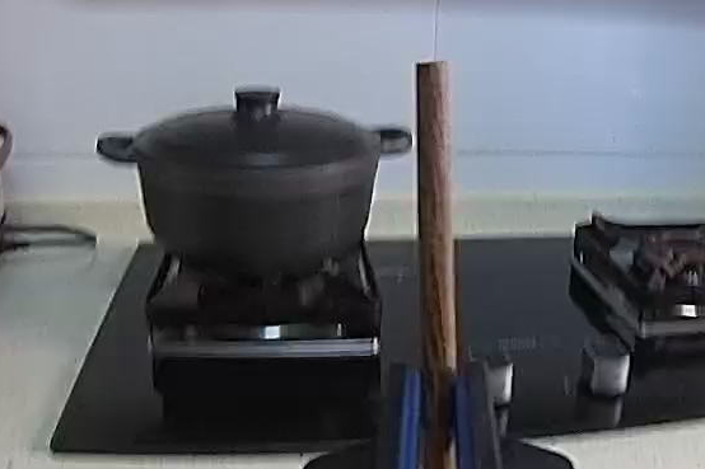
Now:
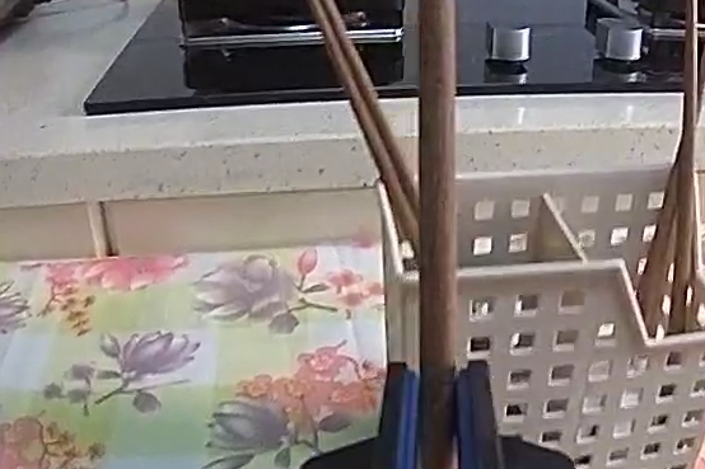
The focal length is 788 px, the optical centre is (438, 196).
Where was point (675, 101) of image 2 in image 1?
[659, 435]
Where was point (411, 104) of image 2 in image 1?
hidden
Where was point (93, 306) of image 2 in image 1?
out of view
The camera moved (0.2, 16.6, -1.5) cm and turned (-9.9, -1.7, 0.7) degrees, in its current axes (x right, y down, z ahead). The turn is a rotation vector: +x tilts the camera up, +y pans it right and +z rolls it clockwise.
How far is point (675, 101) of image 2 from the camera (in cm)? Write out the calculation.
In image 1: (659, 435)
Lens distortion: too large to triangulate
Estimated depth ≈ 61.7 cm
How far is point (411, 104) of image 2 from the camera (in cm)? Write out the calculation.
In image 1: hidden, so can't triangulate
Estimated depth ≈ 58.8 cm
